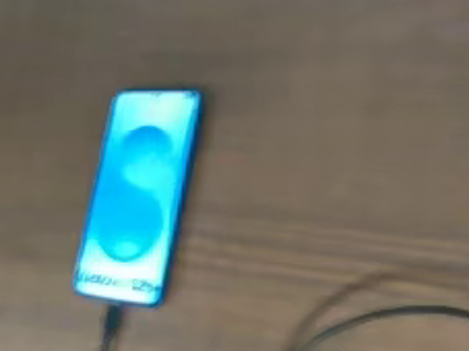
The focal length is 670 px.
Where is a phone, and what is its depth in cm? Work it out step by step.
Position in the image: (129, 238)
Opposite edges: (115, 299), (159, 91)
Apparent size = √((159 − 115)² + (299 − 91)²) = 213 px
True size ≈ 15.7 cm
Depth = focal length × true size / apparent size = 670 × 15.7 / 213 = 49.4 cm
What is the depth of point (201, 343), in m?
0.454
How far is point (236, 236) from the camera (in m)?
0.458
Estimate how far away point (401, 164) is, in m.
0.419
